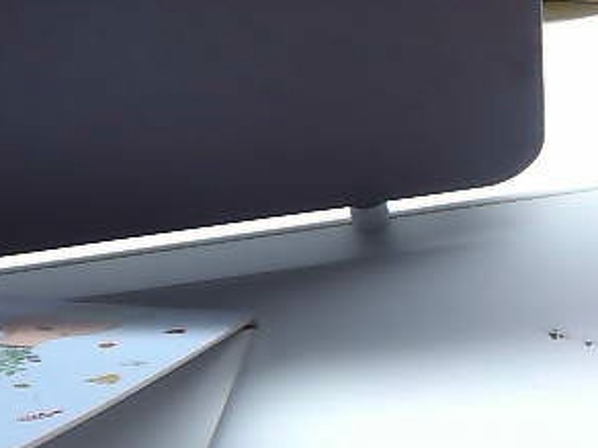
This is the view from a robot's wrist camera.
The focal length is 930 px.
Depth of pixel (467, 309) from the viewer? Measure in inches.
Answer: 21.1 inches
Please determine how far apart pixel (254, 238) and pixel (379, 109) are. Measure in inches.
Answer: 5.6 inches
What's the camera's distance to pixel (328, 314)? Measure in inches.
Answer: 21.6 inches
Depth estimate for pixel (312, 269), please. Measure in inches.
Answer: 22.8 inches
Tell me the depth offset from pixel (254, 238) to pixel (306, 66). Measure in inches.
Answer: -4.9 inches
